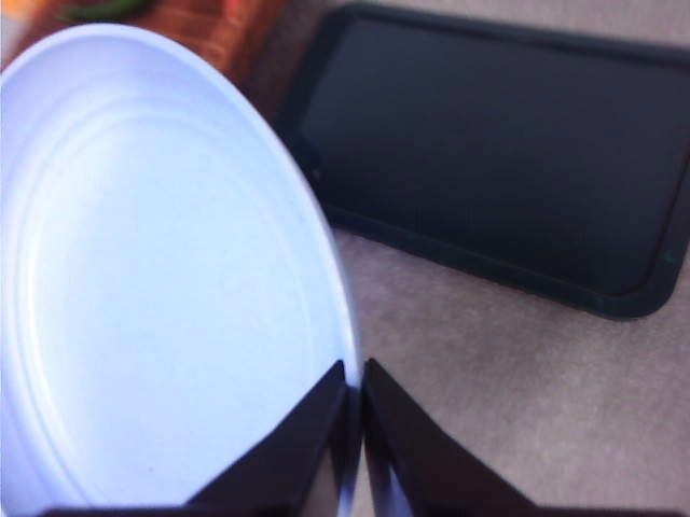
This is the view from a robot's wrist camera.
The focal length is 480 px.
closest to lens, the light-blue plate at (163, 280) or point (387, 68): light-blue plate at (163, 280)
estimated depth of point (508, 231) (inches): 11
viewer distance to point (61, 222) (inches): 7
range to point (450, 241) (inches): 12
